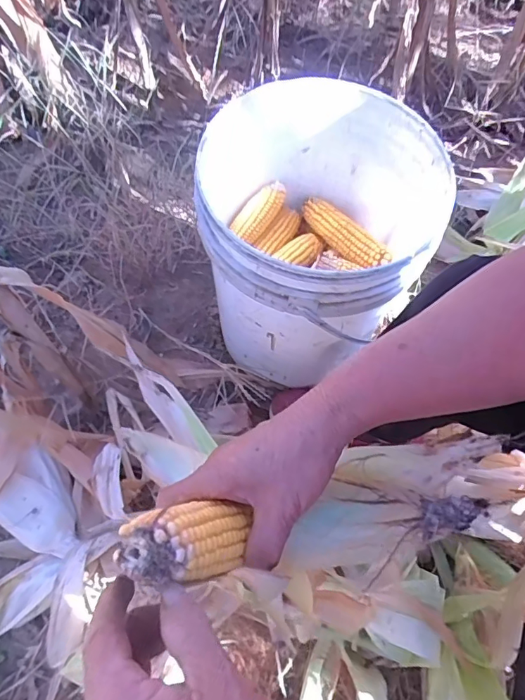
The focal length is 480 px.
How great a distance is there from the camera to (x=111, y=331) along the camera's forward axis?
0.634m

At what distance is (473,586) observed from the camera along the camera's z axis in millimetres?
594

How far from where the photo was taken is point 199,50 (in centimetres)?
123.0

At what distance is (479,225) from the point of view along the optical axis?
1027mm

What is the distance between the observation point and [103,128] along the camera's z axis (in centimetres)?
102.9

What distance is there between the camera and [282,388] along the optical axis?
81.2cm

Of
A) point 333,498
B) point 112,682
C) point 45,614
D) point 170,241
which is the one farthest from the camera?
point 170,241

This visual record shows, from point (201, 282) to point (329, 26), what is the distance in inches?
35.07

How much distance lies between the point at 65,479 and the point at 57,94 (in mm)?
770

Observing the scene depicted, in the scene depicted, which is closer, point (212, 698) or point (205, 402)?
point (212, 698)

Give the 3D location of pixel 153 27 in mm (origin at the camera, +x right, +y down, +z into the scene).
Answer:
(-296, -878, 1309)

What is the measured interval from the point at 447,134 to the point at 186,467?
111.3 centimetres

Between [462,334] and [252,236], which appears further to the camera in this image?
[252,236]

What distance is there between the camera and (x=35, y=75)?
96.1 cm

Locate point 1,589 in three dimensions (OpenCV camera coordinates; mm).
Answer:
(-358, 328, 658)

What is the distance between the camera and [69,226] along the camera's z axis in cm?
95.3

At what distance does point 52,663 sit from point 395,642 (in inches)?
18.15

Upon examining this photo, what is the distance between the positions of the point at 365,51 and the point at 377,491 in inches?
48.90

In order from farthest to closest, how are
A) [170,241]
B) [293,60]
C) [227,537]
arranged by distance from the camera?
[293,60] → [170,241] → [227,537]

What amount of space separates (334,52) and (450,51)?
0.297 meters

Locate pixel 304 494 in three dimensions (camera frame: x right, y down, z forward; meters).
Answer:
(0.026, 0.089, 0.296)

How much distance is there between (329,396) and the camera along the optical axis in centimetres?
30.7

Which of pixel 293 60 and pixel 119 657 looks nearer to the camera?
pixel 119 657
